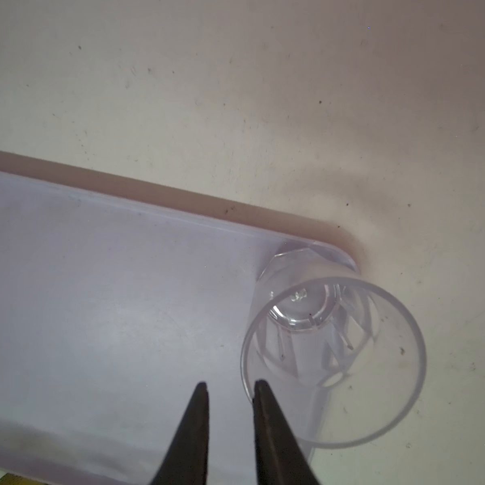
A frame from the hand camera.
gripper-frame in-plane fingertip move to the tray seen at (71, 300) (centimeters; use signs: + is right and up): -13.0, -5.8
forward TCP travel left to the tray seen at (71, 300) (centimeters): 12.5
